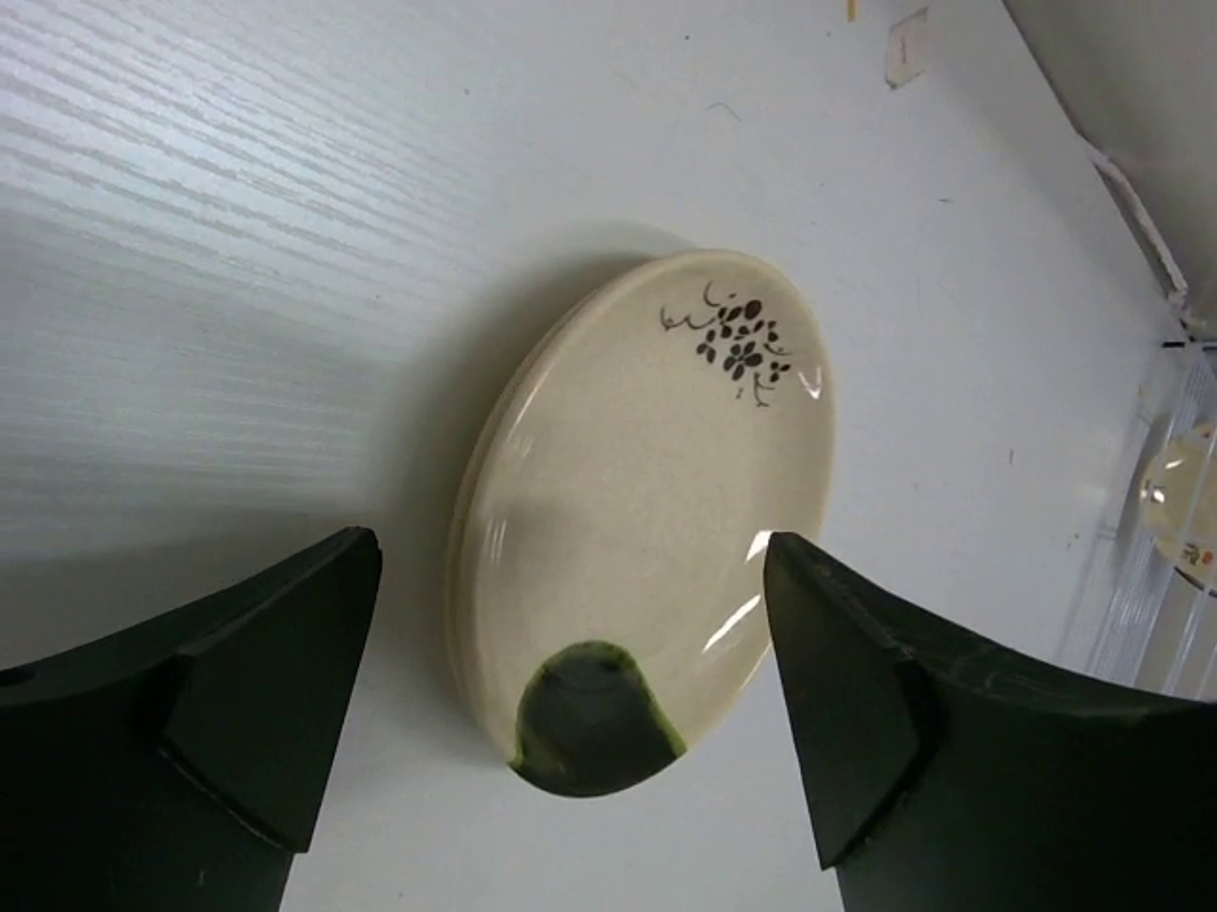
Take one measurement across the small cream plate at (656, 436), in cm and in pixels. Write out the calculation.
Real size ≈ 14.3 cm
Edge pixels: (523, 778), (746, 257)
Size in pixels = √((746 - 523)² + (778 - 257)²) = 567 px
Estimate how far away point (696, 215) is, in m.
0.210
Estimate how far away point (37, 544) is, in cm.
12.3
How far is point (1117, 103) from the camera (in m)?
0.394
